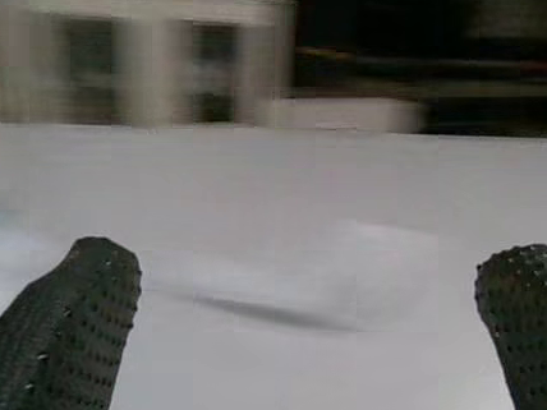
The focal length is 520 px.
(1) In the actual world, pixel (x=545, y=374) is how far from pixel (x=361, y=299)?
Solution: approximately 270 millimeters
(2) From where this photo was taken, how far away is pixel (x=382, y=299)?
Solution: approximately 347 millimeters
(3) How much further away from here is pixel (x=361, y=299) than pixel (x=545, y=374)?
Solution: approximately 267 millimeters
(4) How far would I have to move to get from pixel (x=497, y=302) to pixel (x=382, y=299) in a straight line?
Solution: approximately 257 millimeters
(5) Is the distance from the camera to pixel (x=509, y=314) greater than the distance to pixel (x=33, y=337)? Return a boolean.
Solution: true
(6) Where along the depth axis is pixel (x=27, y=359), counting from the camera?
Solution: approximately 61 millimeters
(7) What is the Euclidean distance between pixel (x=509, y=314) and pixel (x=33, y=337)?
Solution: approximately 78 millimeters
